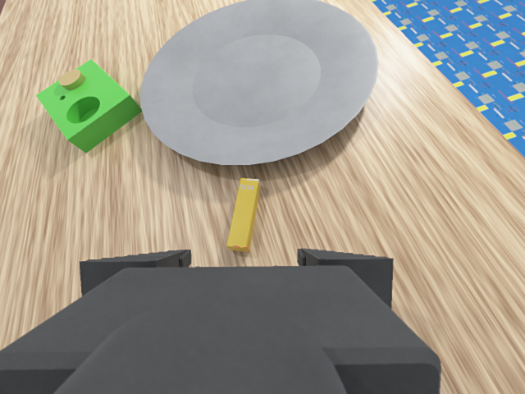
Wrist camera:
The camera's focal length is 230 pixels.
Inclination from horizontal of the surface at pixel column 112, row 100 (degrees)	1°
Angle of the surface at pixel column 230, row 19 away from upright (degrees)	75°
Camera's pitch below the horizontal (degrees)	64°
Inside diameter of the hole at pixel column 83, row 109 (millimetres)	40 mm
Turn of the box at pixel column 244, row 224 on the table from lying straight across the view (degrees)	81°
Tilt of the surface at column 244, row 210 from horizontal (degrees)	0°
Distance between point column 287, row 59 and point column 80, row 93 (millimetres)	245 mm
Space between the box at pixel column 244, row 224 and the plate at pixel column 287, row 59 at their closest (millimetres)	11 mm
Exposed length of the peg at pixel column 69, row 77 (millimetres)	7 mm
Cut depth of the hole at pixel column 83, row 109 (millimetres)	16 mm
